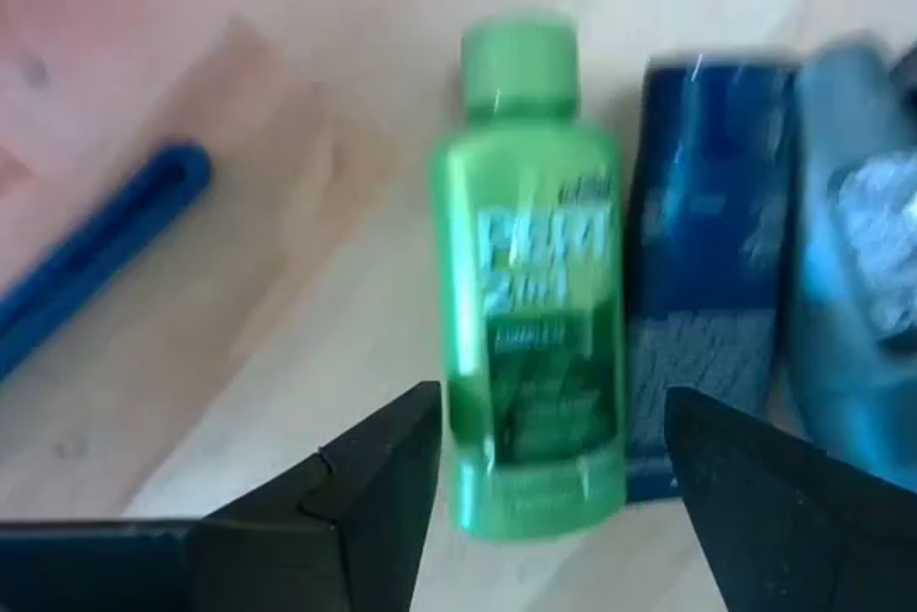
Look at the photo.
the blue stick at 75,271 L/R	left
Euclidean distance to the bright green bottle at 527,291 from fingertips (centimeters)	2.6
